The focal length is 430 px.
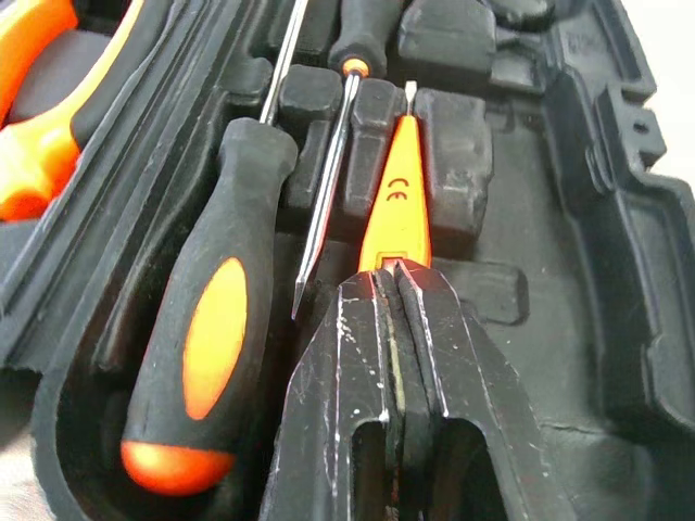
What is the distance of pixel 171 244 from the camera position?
103 mm

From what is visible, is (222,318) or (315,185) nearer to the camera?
(222,318)

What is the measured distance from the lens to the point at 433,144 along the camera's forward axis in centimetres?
12.4

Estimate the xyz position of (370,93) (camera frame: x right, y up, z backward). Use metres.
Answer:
(0.007, 0.051, -0.131)

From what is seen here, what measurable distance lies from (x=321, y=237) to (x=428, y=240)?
0.091ft

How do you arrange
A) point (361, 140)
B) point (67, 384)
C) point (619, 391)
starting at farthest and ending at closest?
point (361, 140), point (619, 391), point (67, 384)

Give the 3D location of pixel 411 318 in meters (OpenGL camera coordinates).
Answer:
(0.013, -0.011, -0.085)

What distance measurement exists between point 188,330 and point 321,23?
0.128m

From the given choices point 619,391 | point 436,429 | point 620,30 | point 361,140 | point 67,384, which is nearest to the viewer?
point 436,429

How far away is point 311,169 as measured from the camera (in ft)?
0.396

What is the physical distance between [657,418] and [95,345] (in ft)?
0.402

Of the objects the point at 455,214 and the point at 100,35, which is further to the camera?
the point at 100,35

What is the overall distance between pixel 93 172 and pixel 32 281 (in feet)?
0.098

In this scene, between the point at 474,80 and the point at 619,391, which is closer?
the point at 619,391

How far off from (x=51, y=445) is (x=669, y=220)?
0.494 ft

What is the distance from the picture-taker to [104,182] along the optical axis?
0.335 feet

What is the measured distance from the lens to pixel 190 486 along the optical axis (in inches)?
3.11

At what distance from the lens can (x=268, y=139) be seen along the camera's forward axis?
115 millimetres

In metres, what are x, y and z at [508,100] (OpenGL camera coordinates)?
(0.060, 0.060, -0.159)

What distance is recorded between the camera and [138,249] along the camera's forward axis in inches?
3.86

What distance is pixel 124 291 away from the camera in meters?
0.093

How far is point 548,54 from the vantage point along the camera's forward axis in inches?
6.09

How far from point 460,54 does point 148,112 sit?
107 millimetres
